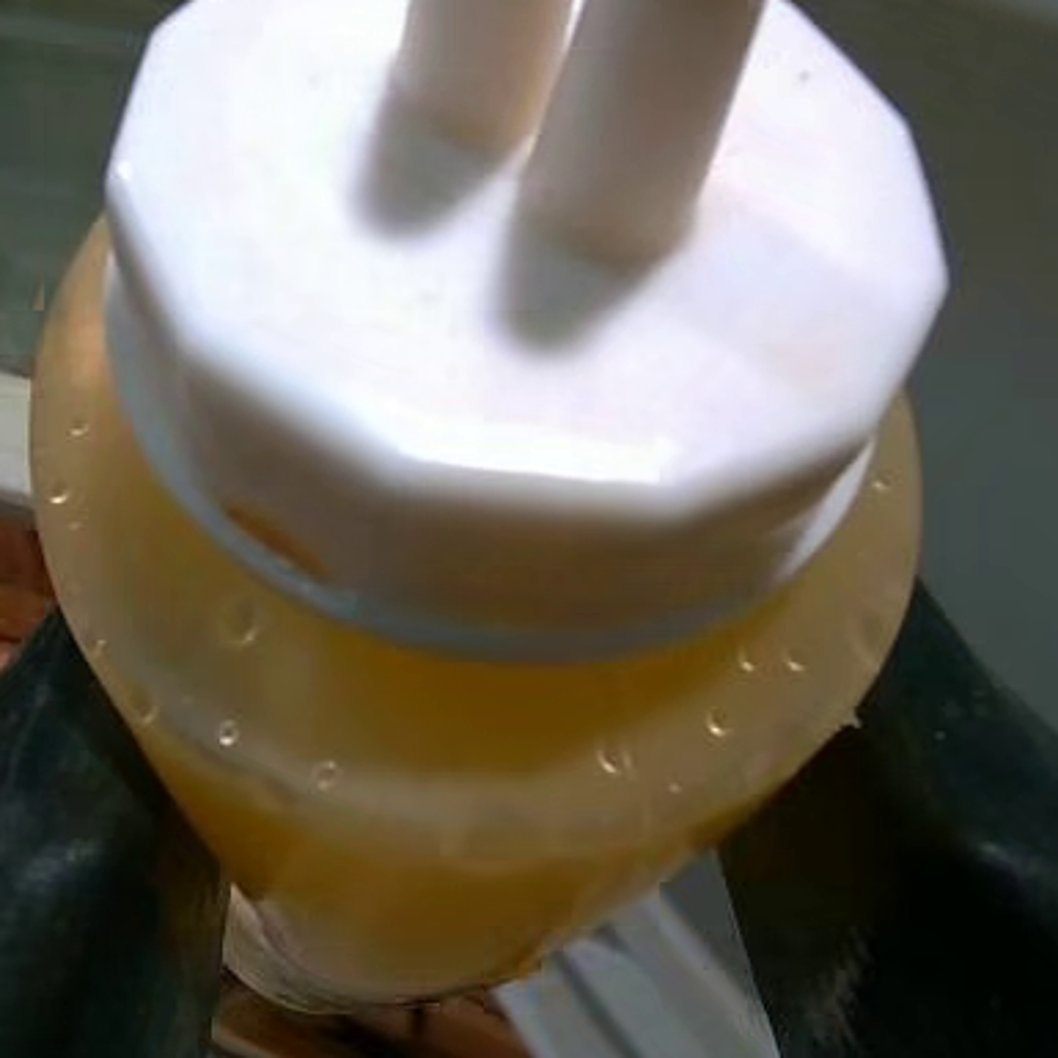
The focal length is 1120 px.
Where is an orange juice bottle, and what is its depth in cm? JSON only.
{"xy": [479, 512], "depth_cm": 5.4}
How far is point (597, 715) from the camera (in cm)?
5.8
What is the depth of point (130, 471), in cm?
5.9
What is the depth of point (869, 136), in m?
0.062
